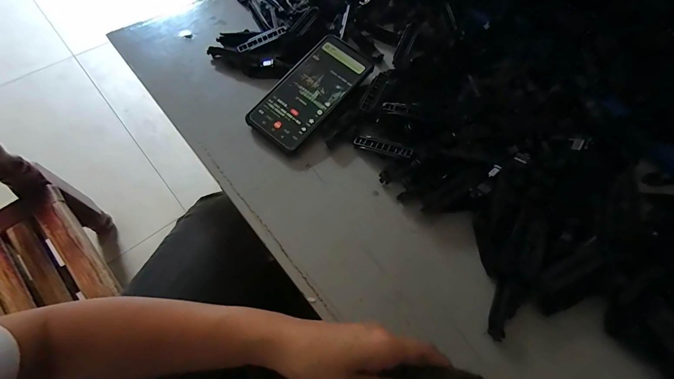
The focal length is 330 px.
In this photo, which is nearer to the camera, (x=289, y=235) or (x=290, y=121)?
(x=289, y=235)

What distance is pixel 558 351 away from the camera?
30.8 centimetres

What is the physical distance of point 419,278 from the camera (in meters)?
0.34

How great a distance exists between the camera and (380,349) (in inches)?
9.09

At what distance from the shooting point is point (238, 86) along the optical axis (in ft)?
1.45

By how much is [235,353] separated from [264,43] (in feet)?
1.30

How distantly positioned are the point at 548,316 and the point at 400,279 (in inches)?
5.72

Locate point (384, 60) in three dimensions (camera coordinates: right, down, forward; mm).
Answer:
(71, -190, 481)

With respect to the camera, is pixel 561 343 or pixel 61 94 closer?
pixel 561 343

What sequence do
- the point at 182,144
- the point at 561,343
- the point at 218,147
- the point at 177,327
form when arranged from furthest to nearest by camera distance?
1. the point at 182,144
2. the point at 218,147
3. the point at 561,343
4. the point at 177,327

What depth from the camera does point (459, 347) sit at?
308mm

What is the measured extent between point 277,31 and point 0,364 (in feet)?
1.45

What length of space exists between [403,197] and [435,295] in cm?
11.0

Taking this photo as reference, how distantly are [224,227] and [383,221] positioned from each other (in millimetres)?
228

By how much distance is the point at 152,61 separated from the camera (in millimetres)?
463

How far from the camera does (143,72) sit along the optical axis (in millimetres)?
451

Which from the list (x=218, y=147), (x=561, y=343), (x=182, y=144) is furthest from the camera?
(x=182, y=144)

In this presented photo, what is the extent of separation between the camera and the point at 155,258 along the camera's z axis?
45.7 centimetres

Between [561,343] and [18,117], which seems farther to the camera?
[18,117]

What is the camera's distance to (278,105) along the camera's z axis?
1.337ft

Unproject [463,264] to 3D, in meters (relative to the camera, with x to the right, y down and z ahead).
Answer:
(0.136, 0.081, 0.350)

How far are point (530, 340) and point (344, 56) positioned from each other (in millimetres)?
385

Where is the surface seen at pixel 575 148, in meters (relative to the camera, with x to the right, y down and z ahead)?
(0.277, -0.047, 0.379)
